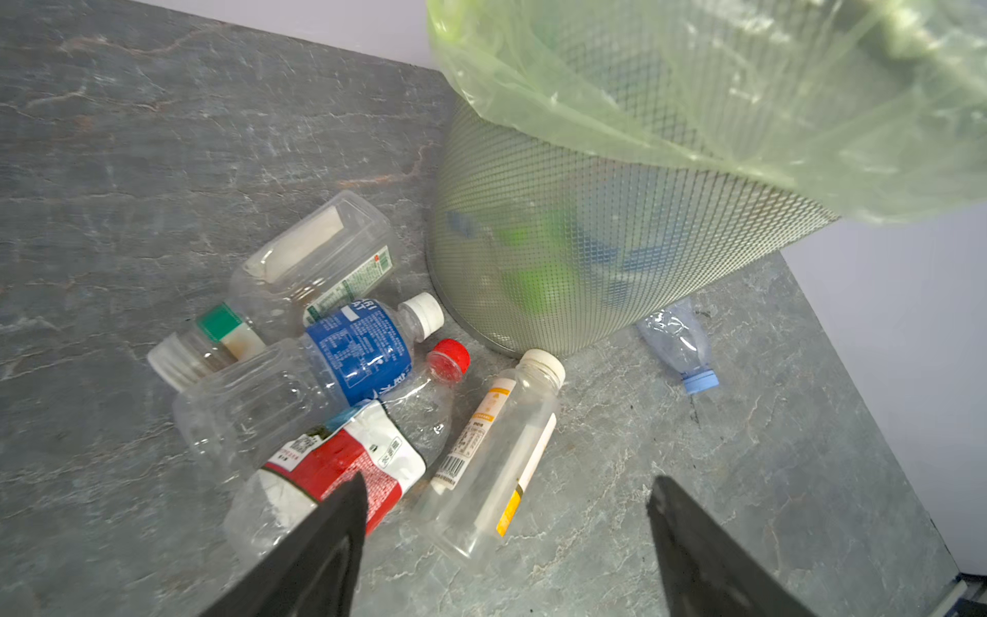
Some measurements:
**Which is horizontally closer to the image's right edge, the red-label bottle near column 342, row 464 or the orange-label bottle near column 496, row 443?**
The orange-label bottle

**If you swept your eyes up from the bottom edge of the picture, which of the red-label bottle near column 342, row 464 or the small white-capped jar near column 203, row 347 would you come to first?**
The red-label bottle

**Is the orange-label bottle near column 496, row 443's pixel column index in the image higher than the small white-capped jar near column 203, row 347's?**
Yes

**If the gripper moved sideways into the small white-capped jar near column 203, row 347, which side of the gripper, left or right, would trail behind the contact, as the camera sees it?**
Right

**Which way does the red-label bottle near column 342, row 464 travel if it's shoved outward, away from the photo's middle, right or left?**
Left

